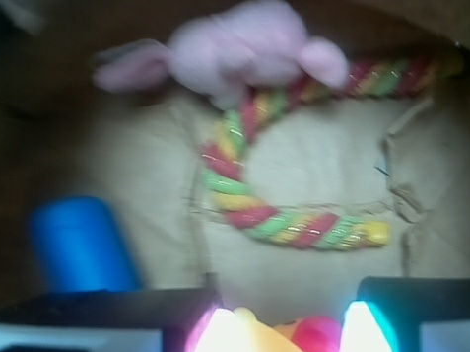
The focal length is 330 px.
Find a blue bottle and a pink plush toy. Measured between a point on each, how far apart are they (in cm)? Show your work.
Blue bottle: pixel (81, 245), depth ≈ 13.8 cm
Pink plush toy: pixel (234, 46), depth ≈ 13.5 cm
Difference in the image plane ≈ 10.7 cm
Depth difference = 13.8 − 13.5 = 0.3 cm
Straight-line distance = √(difference in the image plane² + depth difference²) = √(10.7² + 0.3²) = 10.7 cm
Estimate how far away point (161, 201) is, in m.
0.170
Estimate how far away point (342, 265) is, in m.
0.167
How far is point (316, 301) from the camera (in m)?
0.165
